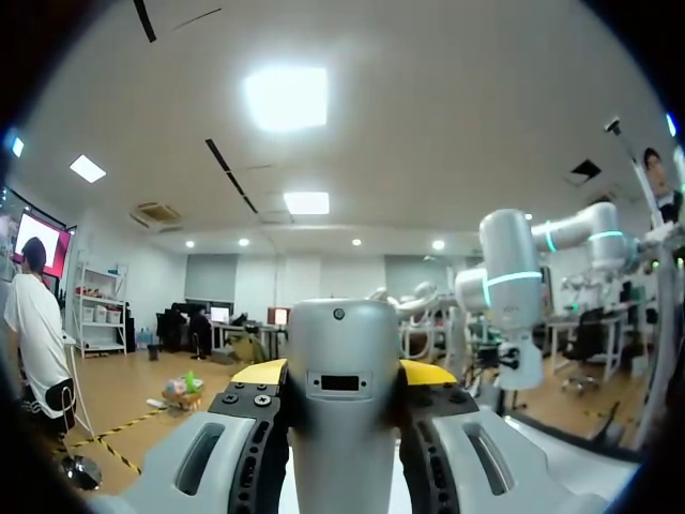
Operator: how far between pixel 291,119 and the probe @ 343,428
Answer in metres.
Robot: 1.99 m
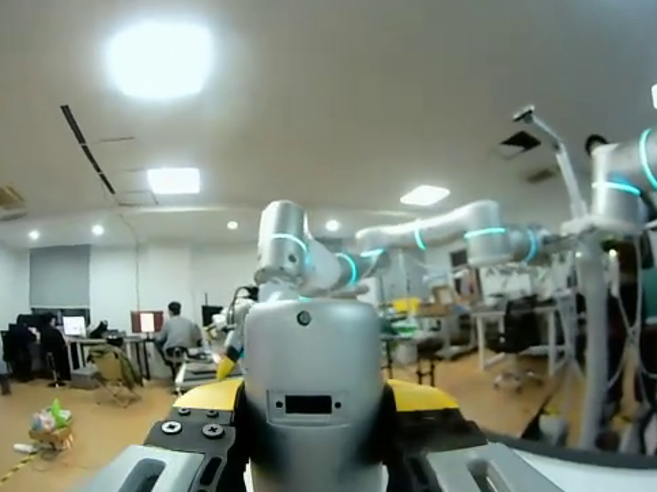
Operator: how far between the probe @ 312,424 and pixel 180,101
Answer in metres.
Robot: 2.36 m
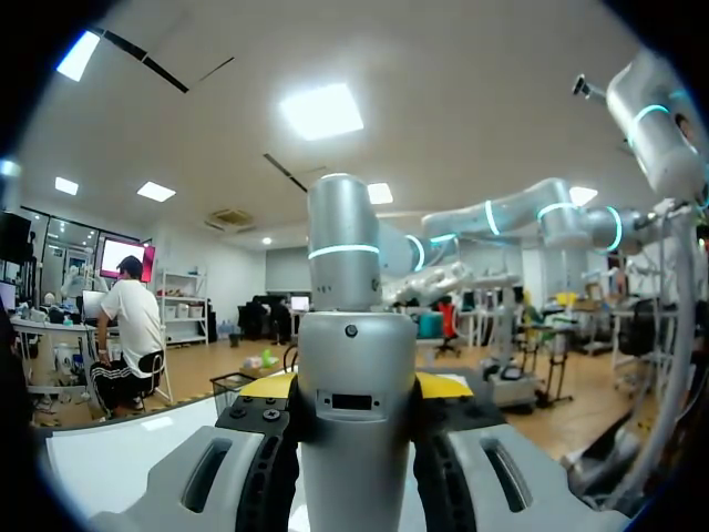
Operator: how far between pixel 502,164 and pixel 256,95
Answer in metres.
Robot: 2.81 m
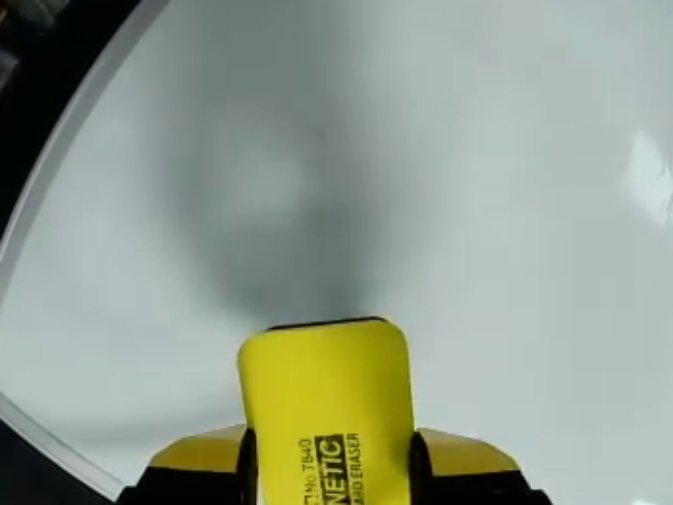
Operator: how far between pixel 396,222 and the eraser @ 324,394
Answer in metres.
Robot: 0.10 m
